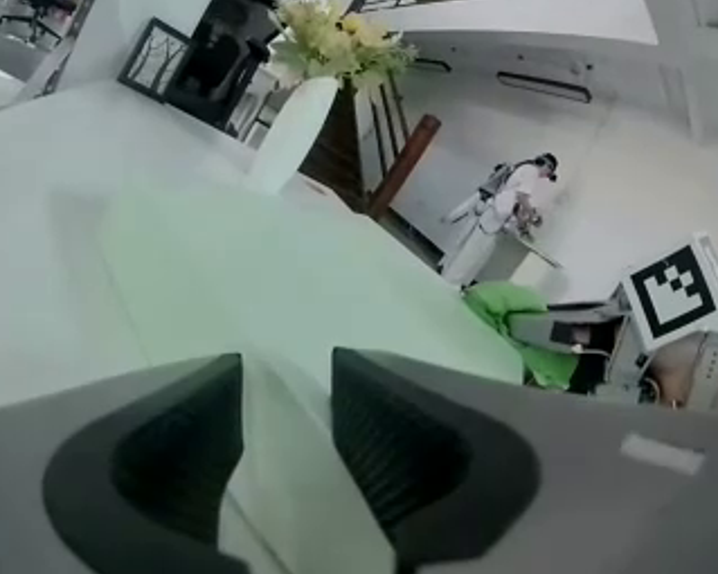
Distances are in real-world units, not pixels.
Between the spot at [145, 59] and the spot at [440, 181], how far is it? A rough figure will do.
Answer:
About 14 feet.
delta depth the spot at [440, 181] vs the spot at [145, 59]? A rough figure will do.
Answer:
It's 13 feet farther away.
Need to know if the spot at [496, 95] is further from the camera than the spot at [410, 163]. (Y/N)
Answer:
Y.
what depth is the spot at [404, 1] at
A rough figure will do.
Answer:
About 13 feet from the camera.
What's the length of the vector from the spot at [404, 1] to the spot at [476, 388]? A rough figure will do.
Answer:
Straight line: 20 feet.
